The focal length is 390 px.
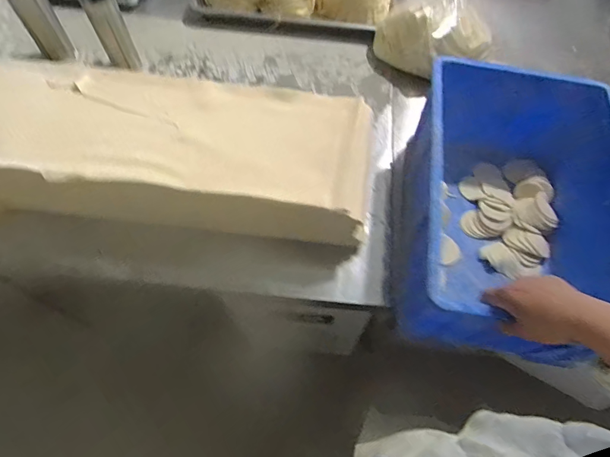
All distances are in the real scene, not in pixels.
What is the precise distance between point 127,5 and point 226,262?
2.701ft

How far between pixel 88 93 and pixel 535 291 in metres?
0.892

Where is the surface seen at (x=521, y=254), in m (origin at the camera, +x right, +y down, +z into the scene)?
(0.448, 0.054, 0.784)

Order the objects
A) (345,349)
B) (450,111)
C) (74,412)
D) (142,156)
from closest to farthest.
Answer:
(142,156) < (450,111) < (345,349) < (74,412)

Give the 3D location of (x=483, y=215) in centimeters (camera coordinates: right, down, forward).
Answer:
(38.1, -2.7, 81.4)

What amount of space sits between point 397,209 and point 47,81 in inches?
31.02

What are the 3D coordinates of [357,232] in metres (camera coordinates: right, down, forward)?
(0.101, 0.008, 0.743)

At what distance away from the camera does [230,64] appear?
106.8 cm

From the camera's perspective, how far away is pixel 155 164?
76.5cm

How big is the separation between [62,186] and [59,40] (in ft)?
1.610

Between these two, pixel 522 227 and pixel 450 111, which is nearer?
pixel 522 227

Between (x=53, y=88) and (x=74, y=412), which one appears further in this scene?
(x=74, y=412)

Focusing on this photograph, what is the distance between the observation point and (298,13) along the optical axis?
113.2cm

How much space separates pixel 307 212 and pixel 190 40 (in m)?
0.697

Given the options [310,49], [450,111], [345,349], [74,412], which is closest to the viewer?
[450,111]

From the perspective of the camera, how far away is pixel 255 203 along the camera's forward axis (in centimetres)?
77.4

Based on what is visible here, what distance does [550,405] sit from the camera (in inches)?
43.67

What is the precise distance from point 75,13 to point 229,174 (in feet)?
2.505

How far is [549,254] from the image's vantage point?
78.8cm

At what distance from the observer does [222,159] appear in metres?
0.768

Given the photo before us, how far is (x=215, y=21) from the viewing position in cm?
114.3

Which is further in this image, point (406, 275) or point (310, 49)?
point (310, 49)

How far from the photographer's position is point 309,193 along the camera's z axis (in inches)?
28.12
